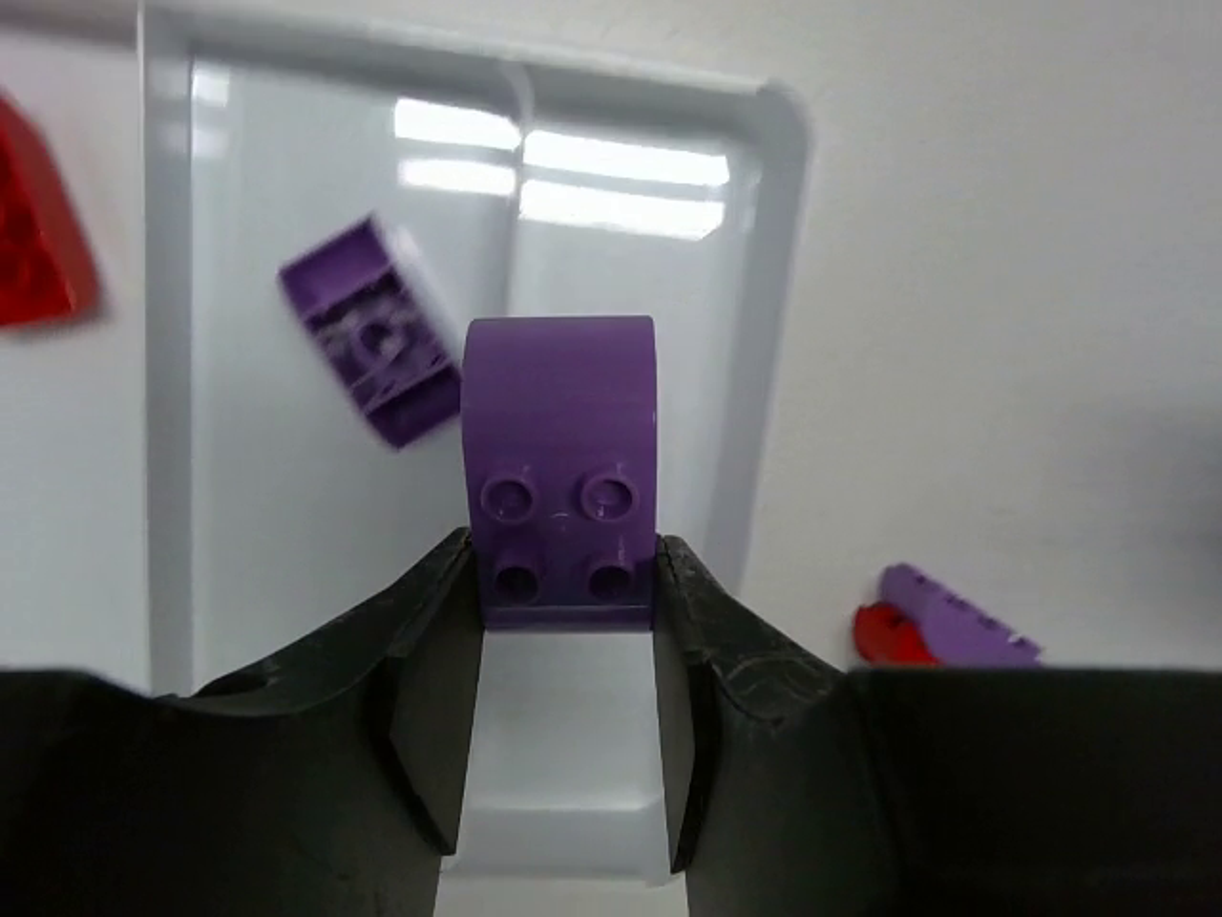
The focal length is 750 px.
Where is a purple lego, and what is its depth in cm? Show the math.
Pixel: (558, 390)
Edge pixels: (559, 318), (559, 629)
Apparent span = 629 - 318 = 311 px
Actual span ≈ 5.6 cm
Distance from the camera = focal length · actual span / apparent span = 750 · 5.6 / 311 = 13.5 cm
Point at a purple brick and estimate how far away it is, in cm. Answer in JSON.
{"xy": [961, 635], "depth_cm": 27.5}
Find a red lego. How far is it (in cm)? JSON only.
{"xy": [48, 276], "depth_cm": 21.3}
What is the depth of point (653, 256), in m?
0.26
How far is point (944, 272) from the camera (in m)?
0.27
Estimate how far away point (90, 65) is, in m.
0.22
